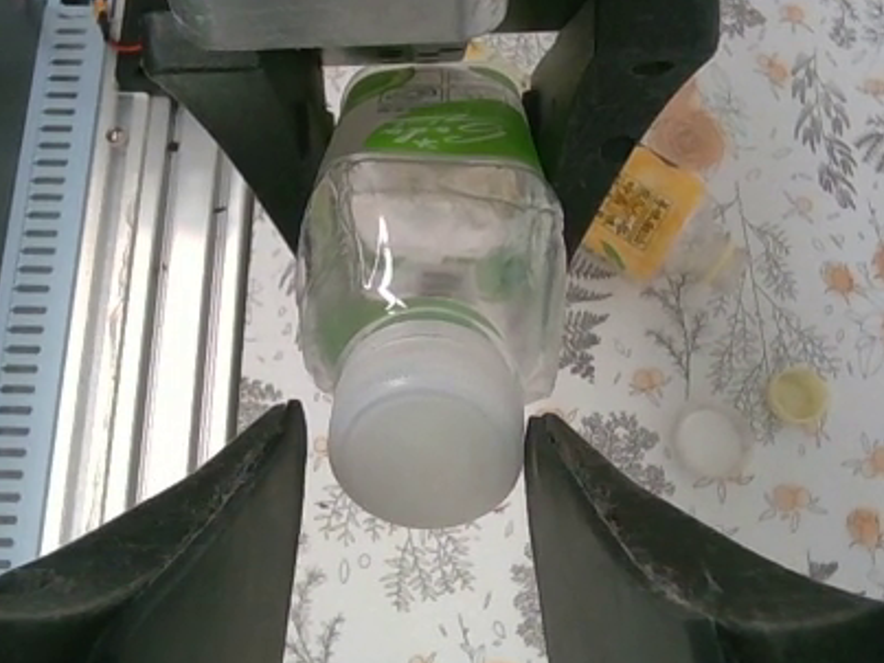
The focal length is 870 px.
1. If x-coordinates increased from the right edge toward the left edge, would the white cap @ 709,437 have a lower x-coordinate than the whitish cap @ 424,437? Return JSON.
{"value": "yes"}
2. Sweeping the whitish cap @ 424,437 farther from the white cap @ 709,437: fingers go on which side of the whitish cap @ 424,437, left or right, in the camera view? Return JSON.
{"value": "right"}
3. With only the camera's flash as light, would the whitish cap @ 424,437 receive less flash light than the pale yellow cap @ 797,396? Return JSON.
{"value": "no"}
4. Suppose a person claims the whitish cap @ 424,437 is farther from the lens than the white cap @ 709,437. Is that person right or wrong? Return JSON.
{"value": "wrong"}
